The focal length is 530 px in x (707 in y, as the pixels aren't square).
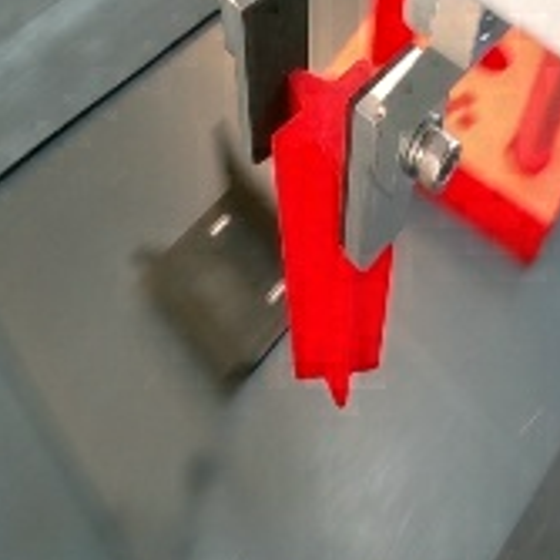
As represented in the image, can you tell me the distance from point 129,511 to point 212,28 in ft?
1.356

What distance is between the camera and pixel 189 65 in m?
0.589

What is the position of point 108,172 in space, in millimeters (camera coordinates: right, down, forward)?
(-171, -81, 529)

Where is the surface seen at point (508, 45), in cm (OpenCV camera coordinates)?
(22.8, -17.6, 51.4)

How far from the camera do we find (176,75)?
58.3 cm

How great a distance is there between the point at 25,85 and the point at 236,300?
283 millimetres

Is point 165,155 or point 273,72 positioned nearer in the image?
point 273,72

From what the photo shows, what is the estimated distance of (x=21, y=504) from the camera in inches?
14.20

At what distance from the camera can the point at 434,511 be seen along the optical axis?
38.7 cm

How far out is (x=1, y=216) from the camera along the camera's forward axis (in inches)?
20.20

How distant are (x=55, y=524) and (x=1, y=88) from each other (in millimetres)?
337

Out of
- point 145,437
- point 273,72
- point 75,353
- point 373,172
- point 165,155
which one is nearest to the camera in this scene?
point 373,172

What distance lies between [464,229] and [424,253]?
1.77 inches

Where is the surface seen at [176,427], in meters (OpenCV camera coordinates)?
(-0.083, 0.089, 0.422)

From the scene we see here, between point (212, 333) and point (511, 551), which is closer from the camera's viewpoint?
point (511, 551)

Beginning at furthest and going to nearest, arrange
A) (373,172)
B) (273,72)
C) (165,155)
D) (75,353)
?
(165,155), (75,353), (273,72), (373,172)

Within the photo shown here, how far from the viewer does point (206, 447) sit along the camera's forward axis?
0.414 meters

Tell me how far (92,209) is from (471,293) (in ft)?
1.184

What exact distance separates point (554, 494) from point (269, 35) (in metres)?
0.352

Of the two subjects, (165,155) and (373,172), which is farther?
(165,155)

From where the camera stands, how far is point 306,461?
407 mm

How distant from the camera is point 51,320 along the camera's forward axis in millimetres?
465

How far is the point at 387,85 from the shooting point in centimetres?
10.5
